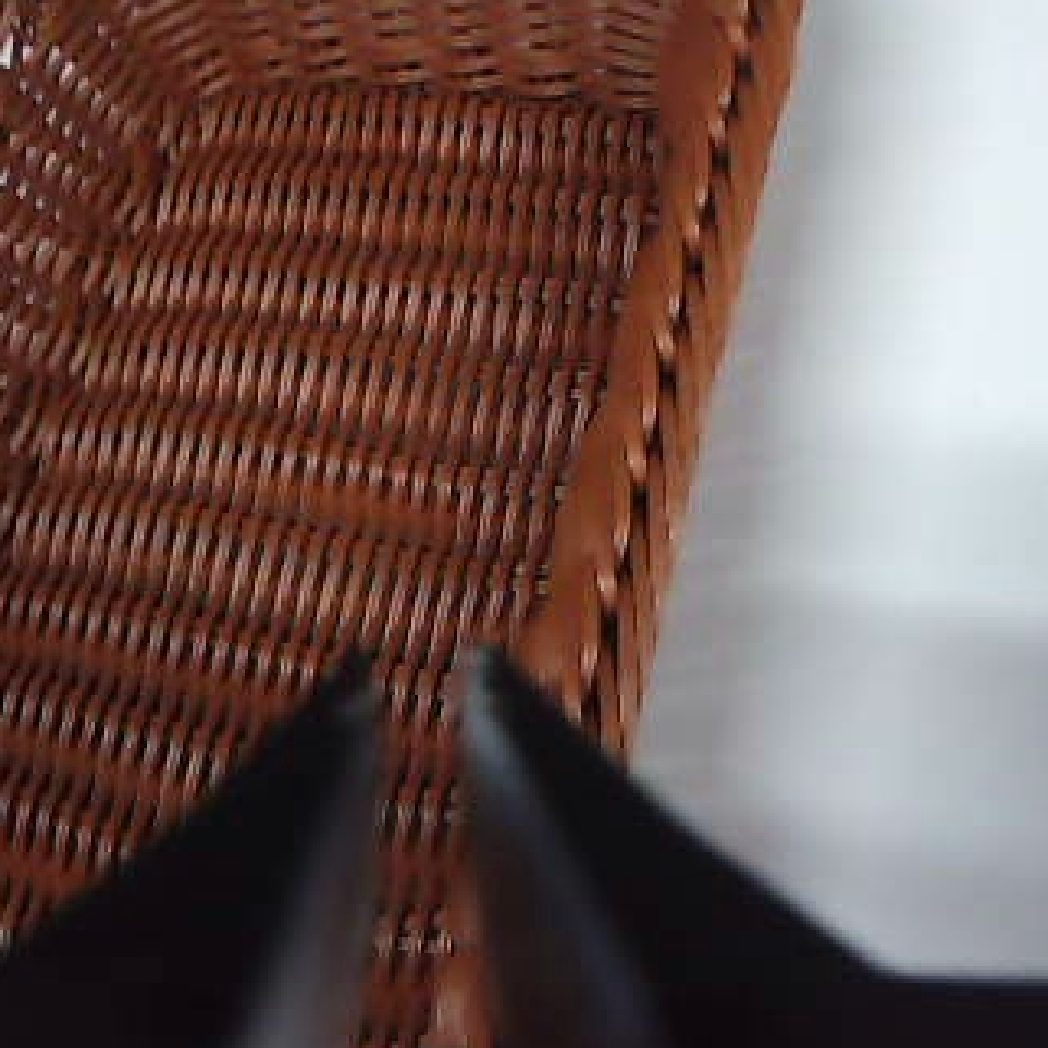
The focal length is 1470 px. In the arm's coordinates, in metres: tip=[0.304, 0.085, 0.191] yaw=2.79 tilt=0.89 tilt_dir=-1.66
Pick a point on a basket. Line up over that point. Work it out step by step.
Basket: pixel (256, 324)
Going straight down, the gripper lands at: (700, 981)
Gap right in the image ~ -0.086 m
Gap up in the image ~ 0.139 m
Image right, in the arm's axes = (cos(yaw), sin(yaw)) = (cos(2.79), sin(2.79)) = (-0.939, 0.344)
Image up, in the arm's axes = (-sin(yaw), cos(yaw)) = (-0.344, -0.939)
Move = gap right * image right + gap up * image up = -0.086 * (-0.939, 0.344) + 0.139 * (-0.344, -0.939) = (0.033, -0.160) m
Target = tip + move = (0.304, 0.085) + (0.033, -0.160) = (0.337, -0.075) m
Length of the move = sqrt(0.033**2 + (-0.160)**2) = 0.163 m
Lined up to begin with (within 0.02 m)? 0.163 >= 0.02, so no
